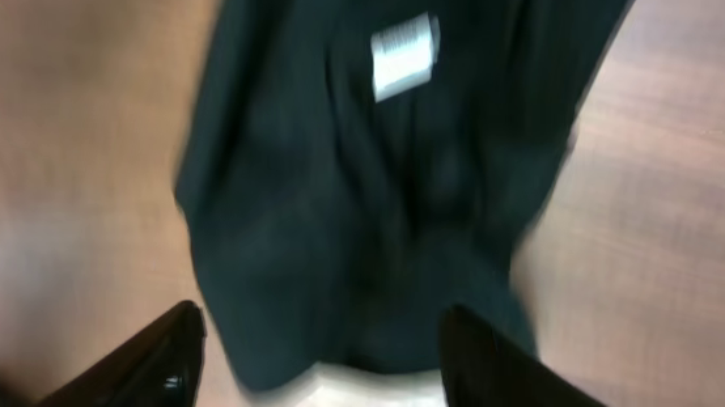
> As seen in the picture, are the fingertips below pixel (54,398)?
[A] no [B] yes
A
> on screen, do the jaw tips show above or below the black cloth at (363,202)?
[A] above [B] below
B
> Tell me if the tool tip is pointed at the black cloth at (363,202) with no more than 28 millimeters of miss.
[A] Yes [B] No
B
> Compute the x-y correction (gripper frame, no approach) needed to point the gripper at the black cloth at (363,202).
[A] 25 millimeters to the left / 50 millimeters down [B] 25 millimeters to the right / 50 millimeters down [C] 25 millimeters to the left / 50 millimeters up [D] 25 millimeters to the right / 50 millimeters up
B
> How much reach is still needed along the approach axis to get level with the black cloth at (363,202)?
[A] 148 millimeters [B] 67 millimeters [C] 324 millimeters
A
